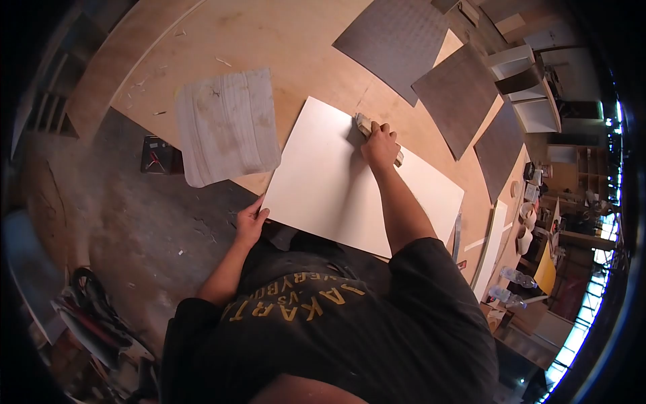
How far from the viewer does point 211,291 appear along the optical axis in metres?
0.377

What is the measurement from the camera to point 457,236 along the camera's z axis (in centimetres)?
78.7

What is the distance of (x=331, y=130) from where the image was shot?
566 millimetres

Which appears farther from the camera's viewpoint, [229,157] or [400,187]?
[400,187]

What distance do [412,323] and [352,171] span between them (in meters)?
0.473

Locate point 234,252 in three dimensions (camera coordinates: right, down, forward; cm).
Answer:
(-21.0, 11.9, 46.8)

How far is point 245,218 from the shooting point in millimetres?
520

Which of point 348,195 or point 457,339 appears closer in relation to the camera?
point 457,339

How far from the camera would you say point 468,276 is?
0.865m

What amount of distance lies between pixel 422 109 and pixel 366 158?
14.73 inches

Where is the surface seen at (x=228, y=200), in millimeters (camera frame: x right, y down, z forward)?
(-615, -20, 1287)

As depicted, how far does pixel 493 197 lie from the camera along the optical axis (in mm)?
855

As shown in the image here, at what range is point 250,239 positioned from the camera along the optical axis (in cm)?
51.0

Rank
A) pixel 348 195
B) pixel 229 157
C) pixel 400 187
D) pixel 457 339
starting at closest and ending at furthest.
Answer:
1. pixel 457 339
2. pixel 229 157
3. pixel 400 187
4. pixel 348 195

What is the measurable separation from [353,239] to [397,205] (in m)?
0.250

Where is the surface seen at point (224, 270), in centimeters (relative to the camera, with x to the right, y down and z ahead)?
(-22.6, 15.7, 43.0)

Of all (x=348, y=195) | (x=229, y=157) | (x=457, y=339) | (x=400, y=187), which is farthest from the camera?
(x=348, y=195)

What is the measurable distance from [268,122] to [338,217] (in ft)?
1.330

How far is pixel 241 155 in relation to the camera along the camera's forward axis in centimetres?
25.1

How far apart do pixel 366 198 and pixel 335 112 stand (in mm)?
273

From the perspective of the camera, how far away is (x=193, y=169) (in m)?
0.231

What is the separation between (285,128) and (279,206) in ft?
0.718

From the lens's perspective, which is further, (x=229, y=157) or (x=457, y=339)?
(x=229, y=157)
